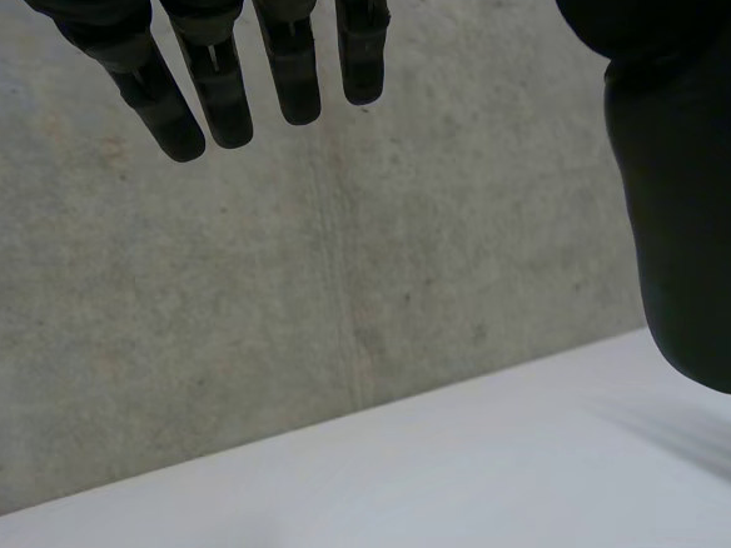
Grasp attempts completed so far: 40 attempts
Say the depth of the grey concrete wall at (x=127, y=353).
62.1 cm.
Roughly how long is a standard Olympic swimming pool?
An Olympic swimming pool is 50 metres long.
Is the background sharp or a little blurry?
The background looks a little soft and blurry.
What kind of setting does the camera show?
A bare concrete surface beside a plain white one
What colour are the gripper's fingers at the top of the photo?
Black
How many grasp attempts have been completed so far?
40 attempts
